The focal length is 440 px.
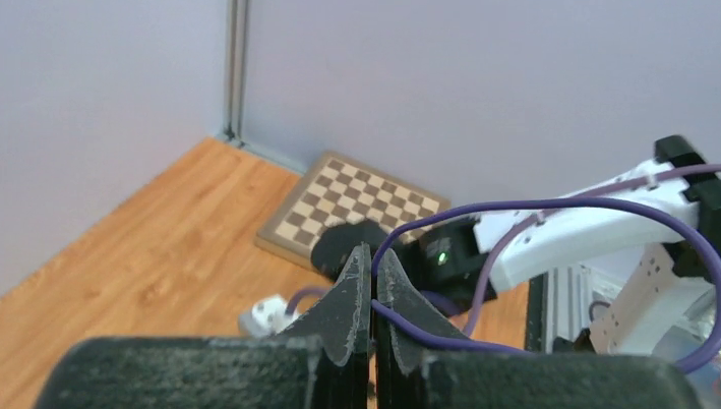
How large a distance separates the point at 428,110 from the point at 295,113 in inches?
11.09

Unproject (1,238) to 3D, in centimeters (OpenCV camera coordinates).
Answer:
(-43.8, 4.2, 54.9)

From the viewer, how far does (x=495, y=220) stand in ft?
1.36

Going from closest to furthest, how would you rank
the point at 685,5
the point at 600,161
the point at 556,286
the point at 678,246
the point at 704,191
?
the point at 704,191 < the point at 678,246 < the point at 685,5 < the point at 600,161 < the point at 556,286

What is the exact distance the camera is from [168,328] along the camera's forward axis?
60.5 cm

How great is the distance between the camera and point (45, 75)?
1.691 feet

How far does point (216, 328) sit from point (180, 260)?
0.13m

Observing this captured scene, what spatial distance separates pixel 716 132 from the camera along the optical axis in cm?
66.3

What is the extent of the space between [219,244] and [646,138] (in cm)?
72.6

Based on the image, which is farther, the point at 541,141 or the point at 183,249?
the point at 541,141

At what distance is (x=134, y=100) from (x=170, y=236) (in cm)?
21.6

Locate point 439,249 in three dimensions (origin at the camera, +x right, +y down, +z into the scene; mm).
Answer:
(76, 43, 420)

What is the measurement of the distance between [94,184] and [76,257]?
109 mm

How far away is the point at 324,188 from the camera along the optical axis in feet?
2.77

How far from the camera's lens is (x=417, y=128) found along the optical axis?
2.763 ft

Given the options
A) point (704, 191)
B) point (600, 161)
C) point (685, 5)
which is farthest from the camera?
point (600, 161)

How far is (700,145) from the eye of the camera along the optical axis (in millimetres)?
683

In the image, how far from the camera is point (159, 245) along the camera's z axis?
27.46 inches

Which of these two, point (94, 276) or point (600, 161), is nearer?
point (94, 276)

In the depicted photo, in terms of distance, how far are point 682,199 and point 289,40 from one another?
690 mm

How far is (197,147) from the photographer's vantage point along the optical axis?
2.911 feet

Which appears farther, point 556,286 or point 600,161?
point 556,286

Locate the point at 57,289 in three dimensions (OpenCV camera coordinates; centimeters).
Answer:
(-41.1, 11.5, 60.9)
